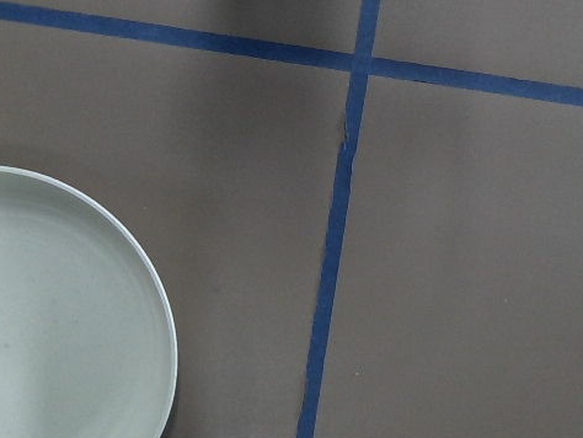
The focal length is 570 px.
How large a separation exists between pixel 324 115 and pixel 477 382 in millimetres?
178

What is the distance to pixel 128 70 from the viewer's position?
315mm

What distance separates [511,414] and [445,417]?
3.8 centimetres

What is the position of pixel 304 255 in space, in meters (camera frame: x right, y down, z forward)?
(0.007, 0.021, 0.327)

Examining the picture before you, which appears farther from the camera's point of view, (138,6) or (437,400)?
(437,400)

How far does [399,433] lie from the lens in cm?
33.6

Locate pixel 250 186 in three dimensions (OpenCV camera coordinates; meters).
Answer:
(-0.024, -0.019, 0.323)

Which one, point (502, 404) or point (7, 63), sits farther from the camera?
point (502, 404)

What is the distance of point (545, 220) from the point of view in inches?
12.96

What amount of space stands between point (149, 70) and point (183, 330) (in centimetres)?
15.0

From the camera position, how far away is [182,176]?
0.322m

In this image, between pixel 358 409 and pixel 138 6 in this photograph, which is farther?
pixel 358 409

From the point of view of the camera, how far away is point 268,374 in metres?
0.332

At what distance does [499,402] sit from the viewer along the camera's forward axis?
33.6 cm

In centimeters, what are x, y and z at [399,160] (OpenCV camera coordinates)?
(6.1, -3.3, 32.4)

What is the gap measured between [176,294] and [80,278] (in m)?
0.055

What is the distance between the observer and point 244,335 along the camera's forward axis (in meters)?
0.330

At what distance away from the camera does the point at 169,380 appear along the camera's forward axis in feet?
1.030

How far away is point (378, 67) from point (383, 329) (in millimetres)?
150

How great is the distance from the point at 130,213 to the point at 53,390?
11.1cm

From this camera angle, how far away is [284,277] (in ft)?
1.074
